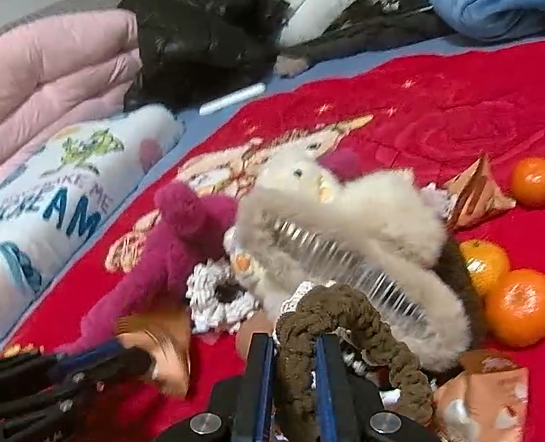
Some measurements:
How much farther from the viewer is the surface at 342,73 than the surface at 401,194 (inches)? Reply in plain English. In this image, the surface at 342,73 is behind the surface at 401,194 by roughly 24.7 inches.
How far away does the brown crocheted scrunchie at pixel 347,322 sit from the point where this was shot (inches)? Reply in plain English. The camera is separated from the brown crocheted scrunchie at pixel 347,322 by 5.0 inches.
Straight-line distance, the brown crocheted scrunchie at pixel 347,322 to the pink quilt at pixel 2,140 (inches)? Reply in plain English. The direct distance between the brown crocheted scrunchie at pixel 347,322 and the pink quilt at pixel 2,140 works out to 39.7 inches.
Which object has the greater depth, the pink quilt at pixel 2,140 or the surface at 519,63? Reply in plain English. Measured from the camera, the farther of the pink quilt at pixel 2,140 and the surface at 519,63 is the pink quilt at pixel 2,140.
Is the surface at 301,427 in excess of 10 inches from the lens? no
